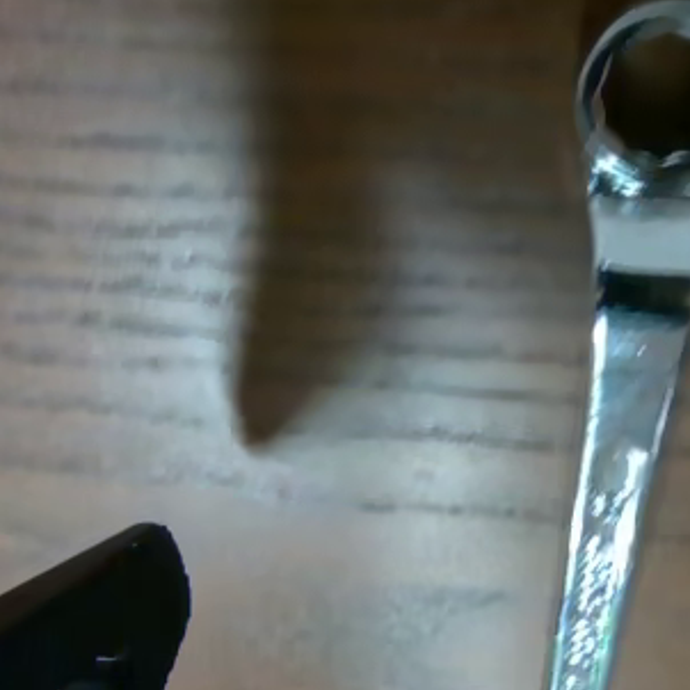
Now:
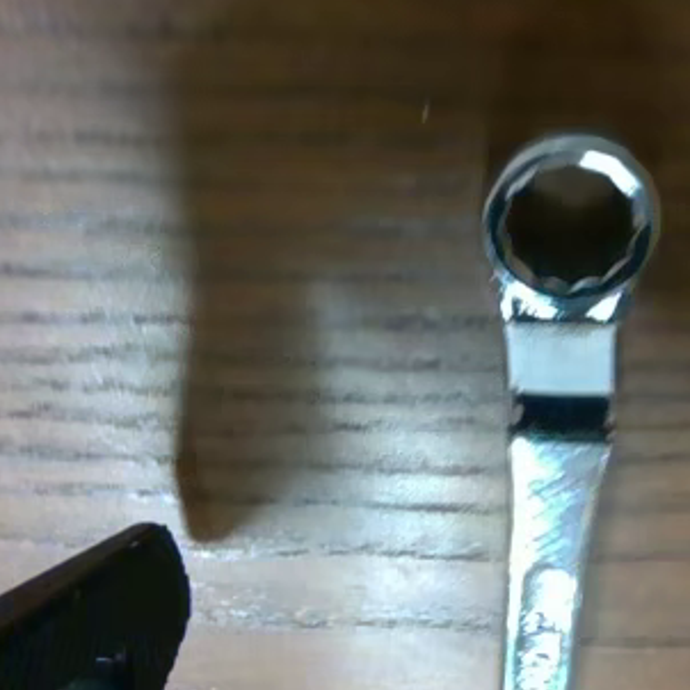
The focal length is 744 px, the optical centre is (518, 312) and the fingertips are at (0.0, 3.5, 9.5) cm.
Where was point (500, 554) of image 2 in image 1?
[567, 442]
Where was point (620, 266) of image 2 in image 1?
out of view
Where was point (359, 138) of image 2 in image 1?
[455, 6]
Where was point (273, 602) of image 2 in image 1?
[343, 485]
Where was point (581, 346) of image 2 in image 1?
[667, 223]
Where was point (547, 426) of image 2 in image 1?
[631, 303]
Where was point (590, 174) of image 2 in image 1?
[688, 43]
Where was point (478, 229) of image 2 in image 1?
[570, 101]
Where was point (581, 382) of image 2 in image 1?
[666, 260]
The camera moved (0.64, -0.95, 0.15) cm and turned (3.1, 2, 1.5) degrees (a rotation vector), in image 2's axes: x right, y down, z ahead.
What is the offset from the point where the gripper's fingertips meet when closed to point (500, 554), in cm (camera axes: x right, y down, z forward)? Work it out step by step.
Match in image 1: (567, 442)
Lens distortion: small
Without the rotation = (567, 442) rotated by (-3.1, -2, -1.5) degrees = (545, 483)
Parallax in y = 483 - 554 = -71 px
Pixels from centre = 483 - 312 = 171 px
Depth = (focal length * move down - pixels from centre * move ahead) / parallax = (744 * (-0.95) - 171 * 0.15) / (-71) = (-706.8 - 25.65) / (-71) = -732.45 / (-71) = 10.3 cm
Right of the camera = (x - centre x) * depth / focal length = (500 - 518) * 10.3 / 744 = -0.2 cm
Down from the camera = (y - centre y) * depth / focal length = (554 - 312) * 10.3 / 744 = 3.4 cm
From the fingertips = (right, down, depth) - fingertips = (-0.2, 3.4, 10.3) - (0.0, 3.5, 9.5) = (-0.2, -0.1, 0.8) cm
Between the fingers? maybe
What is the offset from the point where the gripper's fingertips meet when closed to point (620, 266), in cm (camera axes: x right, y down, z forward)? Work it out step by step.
Match in image 1: out of view, so can't triangulate
Estimated depth: about 8.0 cm
Right of the camera = (x - centre x) * depth / focal length = (620 - 518) * 8.0 / 744 = 1.1 cm
Down from the camera = (y - centre y) * depth / focal length = (266 - 312) * 8.0 / 744 = -0.5 cm
From the fingertips = (right, down, depth) - fingertips = (1.1, -0.5, 8.0) - (0.0, 3.5, 9.5) = (1.1, -4.0, -1.5) cm
Between the fingers? no
